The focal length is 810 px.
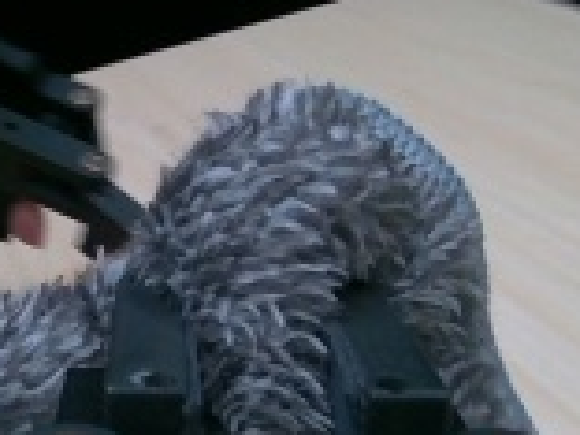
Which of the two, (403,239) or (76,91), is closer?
(403,239)

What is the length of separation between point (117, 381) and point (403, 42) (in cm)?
56.2

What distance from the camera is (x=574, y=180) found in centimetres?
44.5

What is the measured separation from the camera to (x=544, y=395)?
31.5cm

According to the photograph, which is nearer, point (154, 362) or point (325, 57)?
point (154, 362)

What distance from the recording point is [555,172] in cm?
45.3

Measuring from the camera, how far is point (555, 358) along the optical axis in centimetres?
33.3

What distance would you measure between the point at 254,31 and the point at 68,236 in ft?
0.95

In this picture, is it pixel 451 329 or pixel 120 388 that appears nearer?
pixel 120 388

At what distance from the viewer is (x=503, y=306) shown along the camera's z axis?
14.15 inches

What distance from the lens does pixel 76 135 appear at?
0.21m

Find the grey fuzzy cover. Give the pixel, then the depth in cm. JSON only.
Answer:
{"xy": [299, 243], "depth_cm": 9.0}

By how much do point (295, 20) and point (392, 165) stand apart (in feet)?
1.88

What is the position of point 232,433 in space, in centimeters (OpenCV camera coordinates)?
(-0.6, 2.2, 8.2)

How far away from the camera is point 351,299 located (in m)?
0.09

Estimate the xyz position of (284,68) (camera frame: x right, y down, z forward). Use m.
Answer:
(-0.006, -0.103, 0.576)

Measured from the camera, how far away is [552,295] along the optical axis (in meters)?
0.37

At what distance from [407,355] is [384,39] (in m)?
0.56
